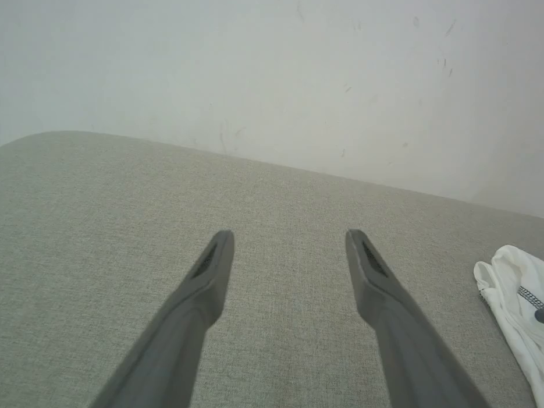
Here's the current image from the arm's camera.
Say how much deeper the spot at pixel (x=159, y=148) sits than the spot at pixel (x=64, y=233). [millimetres] 196 mm.
Say how much deeper the spot at pixel (x=224, y=14) sits than the spot at pixel (x=449, y=337). [millimetres] 261 mm.
Say how much deeper the spot at pixel (x=359, y=64) sits than the spot at pixel (x=198, y=319). [millimetres] 433 mm.
